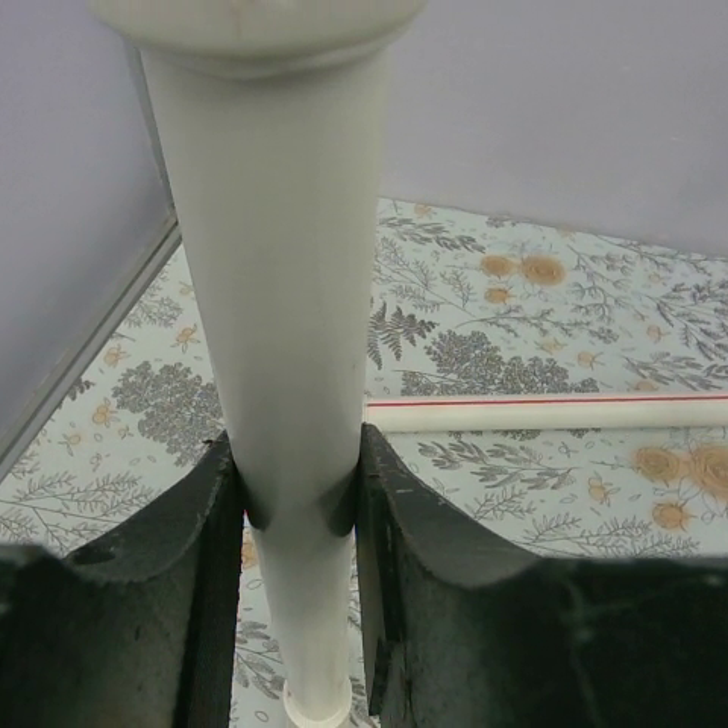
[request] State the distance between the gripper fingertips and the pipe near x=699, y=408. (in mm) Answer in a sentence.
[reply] Right now, the pipe near x=699, y=408 is 401 millimetres from the gripper tips.
